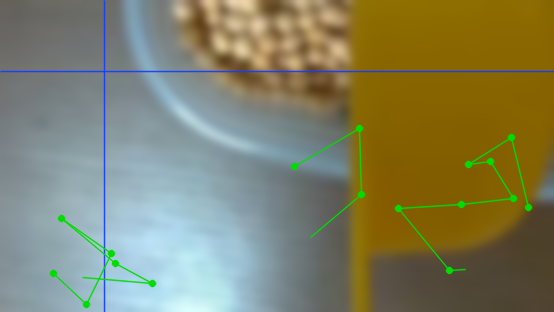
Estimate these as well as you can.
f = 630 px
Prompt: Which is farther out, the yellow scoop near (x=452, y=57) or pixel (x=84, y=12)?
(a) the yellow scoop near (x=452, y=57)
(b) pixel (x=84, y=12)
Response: b

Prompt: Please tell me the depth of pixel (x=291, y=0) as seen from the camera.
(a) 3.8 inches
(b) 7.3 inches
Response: b

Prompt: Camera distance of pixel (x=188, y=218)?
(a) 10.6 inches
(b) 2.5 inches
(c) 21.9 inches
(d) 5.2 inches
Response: a

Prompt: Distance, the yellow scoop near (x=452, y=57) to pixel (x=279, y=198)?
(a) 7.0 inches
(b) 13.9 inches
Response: a

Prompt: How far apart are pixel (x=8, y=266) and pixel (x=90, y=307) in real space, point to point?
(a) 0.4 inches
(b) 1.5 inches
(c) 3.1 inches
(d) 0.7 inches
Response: b

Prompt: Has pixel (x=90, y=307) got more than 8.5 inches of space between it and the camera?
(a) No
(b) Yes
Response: b

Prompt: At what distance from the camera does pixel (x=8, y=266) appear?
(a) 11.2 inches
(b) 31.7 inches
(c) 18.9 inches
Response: a

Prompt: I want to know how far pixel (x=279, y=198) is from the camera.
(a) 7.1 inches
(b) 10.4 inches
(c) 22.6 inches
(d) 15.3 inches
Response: b

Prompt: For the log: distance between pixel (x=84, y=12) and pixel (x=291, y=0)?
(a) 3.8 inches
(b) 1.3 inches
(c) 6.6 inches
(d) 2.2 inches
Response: a

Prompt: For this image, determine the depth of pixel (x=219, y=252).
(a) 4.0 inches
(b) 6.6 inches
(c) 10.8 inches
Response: c

